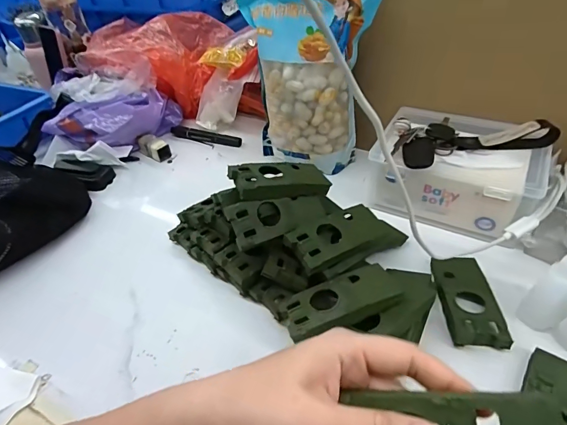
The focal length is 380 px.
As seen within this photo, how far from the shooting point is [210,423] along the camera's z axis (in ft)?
0.639

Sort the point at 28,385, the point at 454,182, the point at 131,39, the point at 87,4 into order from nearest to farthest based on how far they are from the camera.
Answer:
1. the point at 28,385
2. the point at 454,182
3. the point at 131,39
4. the point at 87,4

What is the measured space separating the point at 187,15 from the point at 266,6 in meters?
0.316

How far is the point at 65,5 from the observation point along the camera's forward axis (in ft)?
2.392

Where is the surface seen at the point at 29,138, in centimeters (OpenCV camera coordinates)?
(-46.5, -13.6, 66.3)

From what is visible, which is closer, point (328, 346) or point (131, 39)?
point (328, 346)

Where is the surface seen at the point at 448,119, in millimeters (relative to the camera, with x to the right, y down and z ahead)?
(211, -120, 500)

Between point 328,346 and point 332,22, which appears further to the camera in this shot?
point 332,22

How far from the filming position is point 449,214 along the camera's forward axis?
0.458 metres

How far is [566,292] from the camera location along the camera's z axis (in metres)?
0.345

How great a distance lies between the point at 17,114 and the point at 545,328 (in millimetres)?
808

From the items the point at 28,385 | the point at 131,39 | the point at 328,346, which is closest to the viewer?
the point at 328,346

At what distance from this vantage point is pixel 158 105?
0.650 meters

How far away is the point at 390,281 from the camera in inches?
13.69

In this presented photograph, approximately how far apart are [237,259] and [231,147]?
0.300 m

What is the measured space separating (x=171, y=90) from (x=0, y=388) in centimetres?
54.8

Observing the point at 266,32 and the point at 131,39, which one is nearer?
the point at 266,32

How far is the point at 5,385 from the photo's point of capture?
334 millimetres

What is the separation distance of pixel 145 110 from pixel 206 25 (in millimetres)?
257

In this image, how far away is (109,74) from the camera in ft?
2.139

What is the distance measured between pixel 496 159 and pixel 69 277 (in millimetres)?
529

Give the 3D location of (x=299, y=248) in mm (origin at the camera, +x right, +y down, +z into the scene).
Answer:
(15, 35, 366)

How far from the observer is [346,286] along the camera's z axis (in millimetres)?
352
